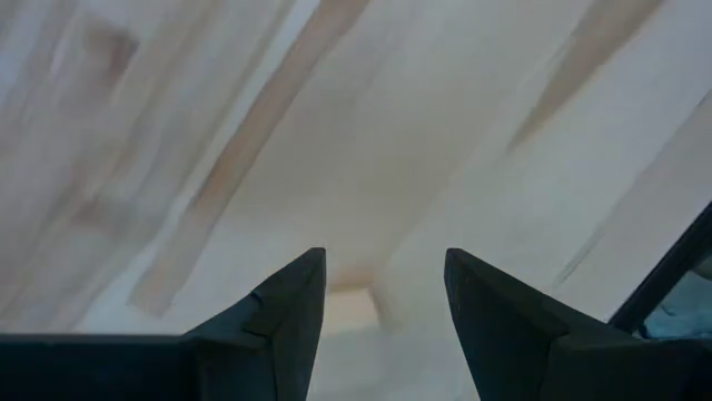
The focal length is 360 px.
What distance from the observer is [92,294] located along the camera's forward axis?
6.02 inches

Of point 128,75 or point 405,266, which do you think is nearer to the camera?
point 128,75

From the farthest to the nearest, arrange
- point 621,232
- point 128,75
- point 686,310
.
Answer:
1. point 686,310
2. point 621,232
3. point 128,75

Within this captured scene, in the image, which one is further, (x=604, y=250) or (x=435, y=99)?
(x=604, y=250)

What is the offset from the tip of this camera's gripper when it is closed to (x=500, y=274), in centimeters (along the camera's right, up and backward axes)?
(2.4, 0.2, 2.2)

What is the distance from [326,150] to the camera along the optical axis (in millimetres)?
157

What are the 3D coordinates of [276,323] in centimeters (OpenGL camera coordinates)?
(-1.4, -2.1, -6.2)

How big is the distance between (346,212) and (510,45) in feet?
0.344

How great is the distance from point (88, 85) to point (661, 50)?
255 mm

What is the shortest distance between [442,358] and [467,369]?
0.020 meters

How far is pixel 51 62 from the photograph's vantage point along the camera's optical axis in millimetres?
128

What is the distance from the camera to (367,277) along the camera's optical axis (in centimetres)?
17.8

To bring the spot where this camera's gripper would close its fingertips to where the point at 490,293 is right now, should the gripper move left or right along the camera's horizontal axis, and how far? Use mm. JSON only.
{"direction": "right", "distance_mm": 19}

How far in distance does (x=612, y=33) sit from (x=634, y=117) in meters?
0.045

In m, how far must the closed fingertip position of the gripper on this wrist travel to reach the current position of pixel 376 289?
0.074

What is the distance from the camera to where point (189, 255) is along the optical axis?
0.157 metres

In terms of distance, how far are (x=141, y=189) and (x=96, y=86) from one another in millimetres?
41

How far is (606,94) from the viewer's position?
0.176m

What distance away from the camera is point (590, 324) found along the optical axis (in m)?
0.064

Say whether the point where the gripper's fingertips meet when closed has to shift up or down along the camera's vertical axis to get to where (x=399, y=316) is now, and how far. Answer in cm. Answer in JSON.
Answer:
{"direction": "down", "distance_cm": 4.0}

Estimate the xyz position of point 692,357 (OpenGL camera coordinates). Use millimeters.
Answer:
(36, -16, -38)

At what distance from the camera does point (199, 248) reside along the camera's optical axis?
0.515 ft

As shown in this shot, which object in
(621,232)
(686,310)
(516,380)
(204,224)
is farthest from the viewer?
(686,310)

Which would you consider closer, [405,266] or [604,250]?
[405,266]

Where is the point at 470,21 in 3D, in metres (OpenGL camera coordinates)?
(0.048, 0.078, -0.154)

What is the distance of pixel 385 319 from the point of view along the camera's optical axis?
18.6 centimetres
